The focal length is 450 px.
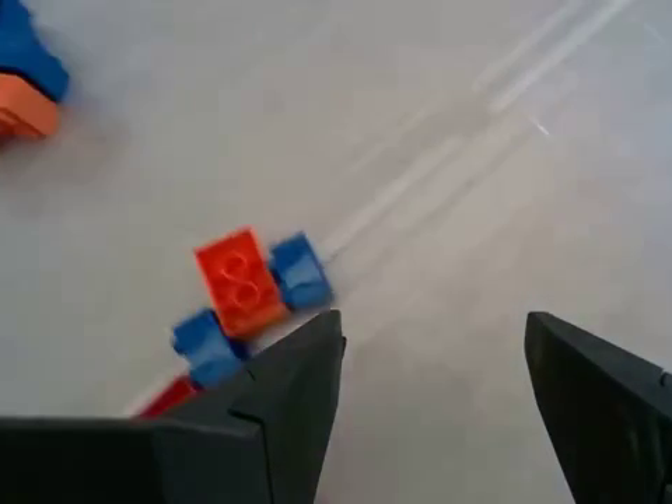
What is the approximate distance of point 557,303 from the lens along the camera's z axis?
0.765ft

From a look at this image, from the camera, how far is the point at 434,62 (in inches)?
10.82

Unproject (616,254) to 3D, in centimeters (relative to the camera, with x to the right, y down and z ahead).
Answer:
(15.6, 0.1, 23.7)

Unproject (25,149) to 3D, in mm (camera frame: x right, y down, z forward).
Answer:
(-178, -59, 278)

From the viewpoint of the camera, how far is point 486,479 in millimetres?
215

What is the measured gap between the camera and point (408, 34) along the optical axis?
28.1cm

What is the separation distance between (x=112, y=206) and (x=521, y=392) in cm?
24.4

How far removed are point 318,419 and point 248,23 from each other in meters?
0.274

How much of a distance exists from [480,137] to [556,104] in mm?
53

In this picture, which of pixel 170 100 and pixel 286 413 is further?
pixel 170 100

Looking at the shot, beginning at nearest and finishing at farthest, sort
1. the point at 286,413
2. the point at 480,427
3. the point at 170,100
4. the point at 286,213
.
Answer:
the point at 286,413, the point at 480,427, the point at 286,213, the point at 170,100

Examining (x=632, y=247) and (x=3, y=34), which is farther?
(x=3, y=34)

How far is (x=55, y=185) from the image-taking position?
0.271m

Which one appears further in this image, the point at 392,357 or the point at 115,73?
the point at 115,73

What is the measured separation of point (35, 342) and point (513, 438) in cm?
25.0

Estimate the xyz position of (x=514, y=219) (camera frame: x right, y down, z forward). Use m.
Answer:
(0.101, -0.019, 0.247)

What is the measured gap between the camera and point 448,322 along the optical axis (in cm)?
23.5

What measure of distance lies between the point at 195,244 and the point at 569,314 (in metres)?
0.206

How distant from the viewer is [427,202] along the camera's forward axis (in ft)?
0.829

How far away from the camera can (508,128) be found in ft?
0.855

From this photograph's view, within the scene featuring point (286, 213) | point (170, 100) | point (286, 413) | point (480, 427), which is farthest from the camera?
point (170, 100)

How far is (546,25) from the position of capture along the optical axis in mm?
276

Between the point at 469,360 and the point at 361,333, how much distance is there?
0.190 ft
